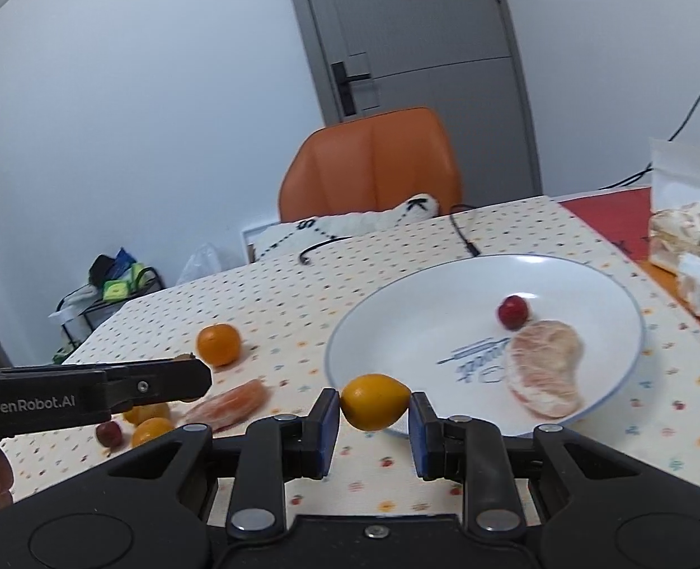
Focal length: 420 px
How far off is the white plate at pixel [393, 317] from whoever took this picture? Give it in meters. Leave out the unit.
0.326

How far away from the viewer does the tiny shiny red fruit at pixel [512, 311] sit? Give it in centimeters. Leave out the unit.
28.5

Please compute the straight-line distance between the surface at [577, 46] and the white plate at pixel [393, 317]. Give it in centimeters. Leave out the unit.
126.1

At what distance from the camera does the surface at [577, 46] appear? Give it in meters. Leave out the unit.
1.031

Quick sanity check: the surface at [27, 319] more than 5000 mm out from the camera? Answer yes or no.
no

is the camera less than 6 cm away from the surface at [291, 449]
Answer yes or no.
no

